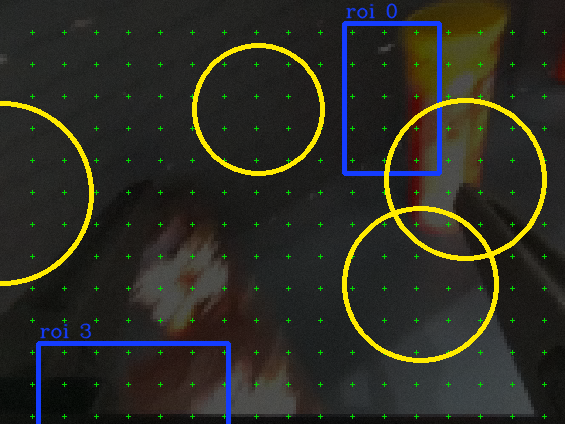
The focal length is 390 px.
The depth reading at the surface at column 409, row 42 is 0.325 m.
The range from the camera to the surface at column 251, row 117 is 0.311 m.
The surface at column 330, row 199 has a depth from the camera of 0.419 m.
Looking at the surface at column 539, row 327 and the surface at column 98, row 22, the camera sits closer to the surface at column 539, row 327.
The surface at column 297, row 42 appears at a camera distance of 0.292 m.
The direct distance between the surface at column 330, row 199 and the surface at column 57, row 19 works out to 0.290 m.
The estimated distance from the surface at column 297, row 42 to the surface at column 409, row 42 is 0.102 m.
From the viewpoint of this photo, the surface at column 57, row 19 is 0.206 m away.
